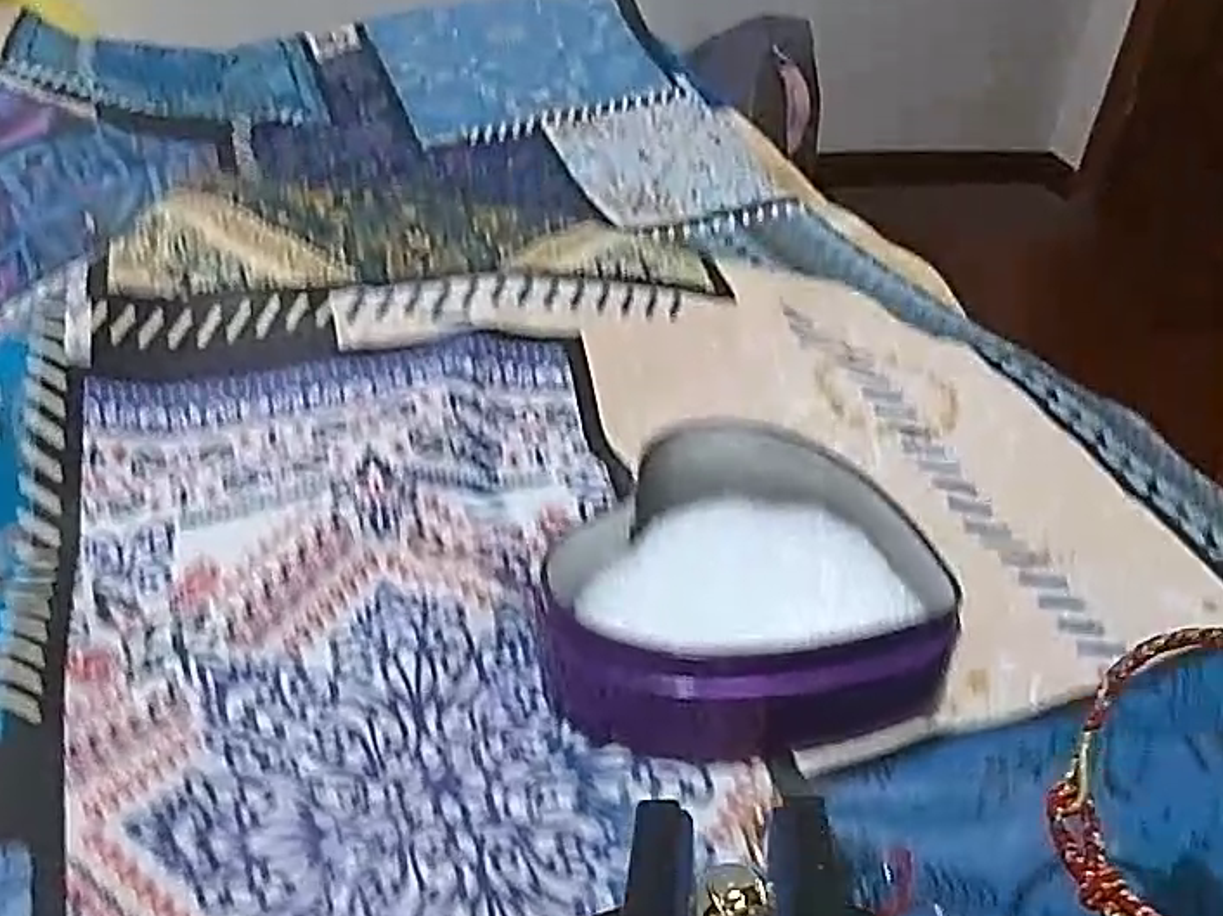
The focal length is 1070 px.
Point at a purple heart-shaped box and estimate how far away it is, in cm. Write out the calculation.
Location: (662, 703)
Edges: (543, 590), (958, 590)
Size in the image = 958 - 543 = 415 px
Actual size ≈ 10.0 cm
Distance = focal length * actual size / size in the image = 1070 * 10.0 / 415 = 25.8 cm
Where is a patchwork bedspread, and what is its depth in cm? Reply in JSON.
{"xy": [104, 445], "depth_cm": 27.1}
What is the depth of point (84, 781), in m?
0.190
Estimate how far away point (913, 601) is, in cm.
26.1
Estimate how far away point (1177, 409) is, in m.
1.650
